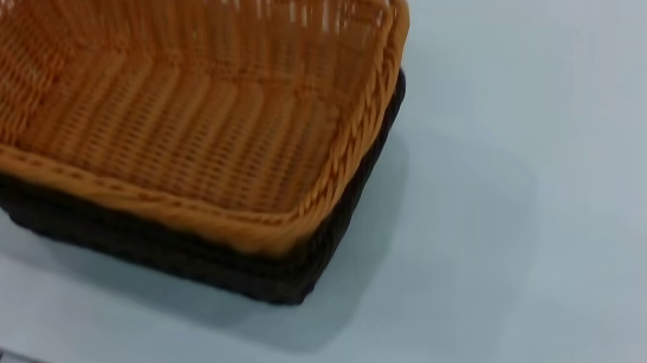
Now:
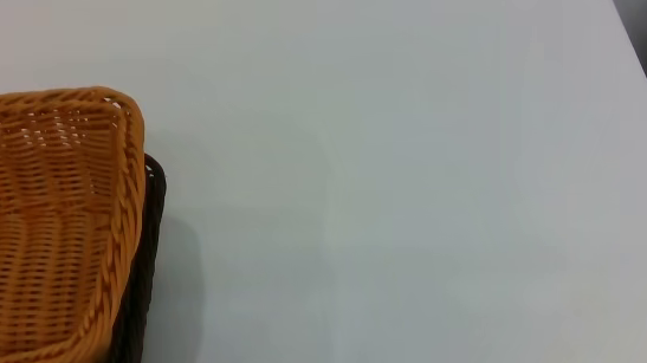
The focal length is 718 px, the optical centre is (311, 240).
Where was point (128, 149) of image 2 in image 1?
[387, 49]
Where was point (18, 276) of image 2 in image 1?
[246, 141]
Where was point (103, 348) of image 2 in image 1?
[309, 232]
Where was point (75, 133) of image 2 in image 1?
[337, 19]
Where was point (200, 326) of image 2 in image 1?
[390, 242]
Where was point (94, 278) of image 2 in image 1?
[313, 164]
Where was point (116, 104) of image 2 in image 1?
[387, 0]
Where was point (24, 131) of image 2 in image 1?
[292, 5]
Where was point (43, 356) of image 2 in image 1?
[262, 220]
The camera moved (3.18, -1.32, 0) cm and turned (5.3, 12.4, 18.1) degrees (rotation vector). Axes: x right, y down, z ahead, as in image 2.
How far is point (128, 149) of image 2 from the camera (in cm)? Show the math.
In image 1: (387, 49)
Lens distortion: small
Corrected for the turn = (387, 49) rotated by (-5.3, -12.4, -18.1) degrees = (181, 127)
Disparity in x = 181 − 128 = 53 px
Pixels from centre = 181 − 311 = -130 px
Depth = (focal length × move right − pixels from centre × move ahead) / disparity = (718 × 3.18 − (-130) × 0) / 53 = (2283.24 − 0) / 53 = 2283.24 / 53 = 43.1 cm
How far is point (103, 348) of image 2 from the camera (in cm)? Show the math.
In image 1: (309, 232)
Lens distortion: small
Corrected for the turn = (309, 232) rotated by (-5.3, -12.4, -18.1) degrees = (161, 324)
Disparity in x = 161 − 103 = 58 px
Pixels from centre = 161 − 311 = -150 px
Depth = (focal length × move right − pixels from centre × move ahead) / disparity = (718 × 3.18 − (-150) × 0) / 58 = (2283.24 − 0) / 58 = 2283.24 / 58 = 39.4 cm
